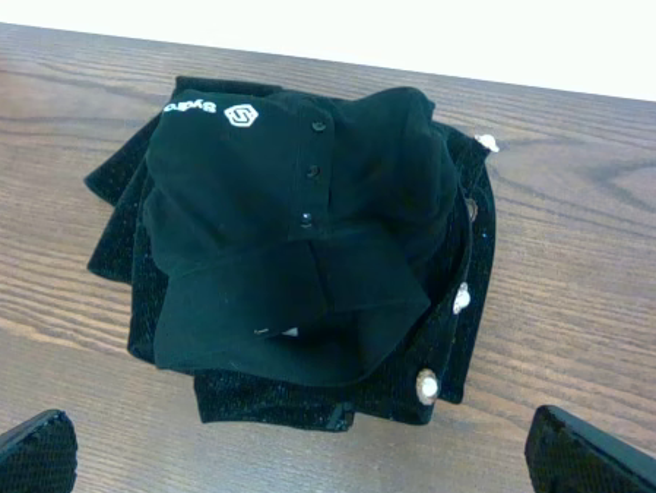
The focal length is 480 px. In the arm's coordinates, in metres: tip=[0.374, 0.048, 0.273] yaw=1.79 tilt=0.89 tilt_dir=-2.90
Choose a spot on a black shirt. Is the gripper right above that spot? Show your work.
Black shirt: at (288, 236)
Going straight down, the gripper lands at: (300, 470)
Error right in the image ≈ -0.008 m
Error up in the image ≈ 0.150 m
Image right, in the arm's axes = (cos(yaw), sin(yaw)) = (cos(1.79), sin(1.79)) = (-0.217, 0.976)
Image up, in the arm's axes = (-sin(yaw), cos(yaw)) = (-0.976, -0.217)
Move = error right · image right + error up · image up = -0.008 · (-0.217, 0.976) + 0.150 · (-0.976, -0.217) = (-0.145, -0.040) m
Goal = tip + move = (0.374, 0.048) + (-0.145, -0.040) = (0.229, 0.008) m
Distance to move = √((-0.145)² + (-0.040)²) = 0.150 m
Lined up (within 0.02 m)? 0.150 ≥ 0.02, so no
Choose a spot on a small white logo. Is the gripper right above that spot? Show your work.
Small white logo: at (241, 120)
Going straight down, the gripper lands at: (300, 470)
Error right in the image ≈ -0.042 m
Error up in the image ≈ 0.235 m
Image right, in the arm's axes = (cos(yaw), sin(yaw)) = (cos(1.79), sin(1.79)) = (-0.217, 0.976)
Image up, in the arm's axes = (-sin(yaw), cos(yaw)) = (-0.976, -0.217)
Move = error right · image right + error up · image up = -0.042 · (-0.217, 0.976) + 0.235 · (-0.976, -0.217) = (-0.220, -0.092) m
Goal = tip + move = (0.374, 0.048) + (-0.220, -0.092) = (0.154, -0.044) m
Distance to move = √((-0.220)² + (-0.092)²) = 0.238 m
Lined up (within 0.02 m)? 0.238 ≥ 0.02, so no
